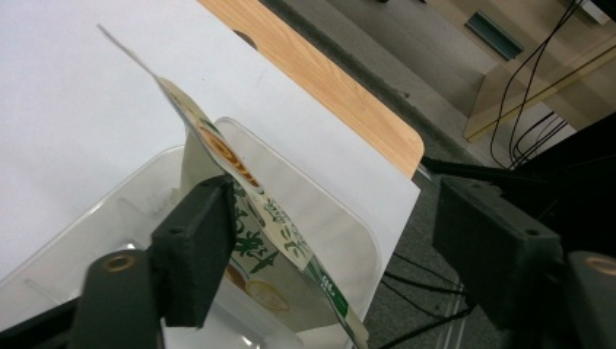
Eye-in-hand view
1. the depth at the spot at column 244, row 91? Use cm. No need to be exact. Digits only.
30
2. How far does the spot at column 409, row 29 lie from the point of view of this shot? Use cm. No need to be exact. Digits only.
162
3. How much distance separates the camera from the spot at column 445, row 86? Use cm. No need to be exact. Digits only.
153
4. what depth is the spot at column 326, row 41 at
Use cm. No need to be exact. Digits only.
134
